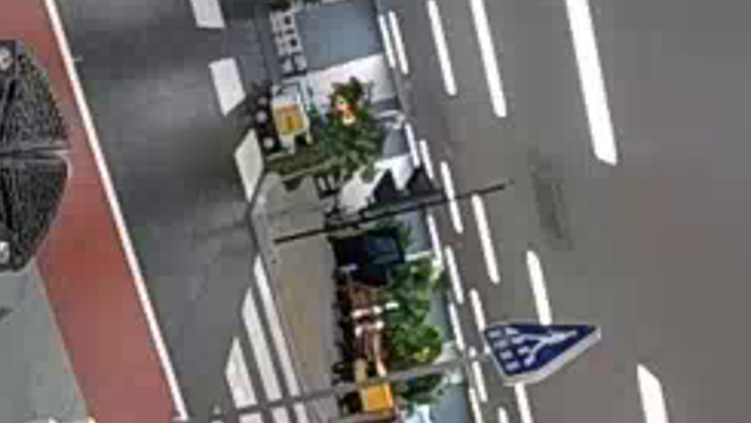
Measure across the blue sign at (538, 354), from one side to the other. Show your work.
Actual span ~ 37.9 cm
Opposite edges: (491, 354), (580, 354)
Span in the image = 580 - 491 = 89 px
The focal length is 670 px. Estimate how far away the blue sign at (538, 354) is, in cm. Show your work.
Depth = focal length * actual span / span in the image = 670 * 37.9 / 89 = 285.3 cm
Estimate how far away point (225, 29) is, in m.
8.52
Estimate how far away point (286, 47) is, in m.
12.18
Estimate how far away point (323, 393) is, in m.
3.06
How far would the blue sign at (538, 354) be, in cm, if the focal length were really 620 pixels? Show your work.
Depth = focal length * actual span / span in the image = 620 * 37.9 / 89 = 264.0 cm
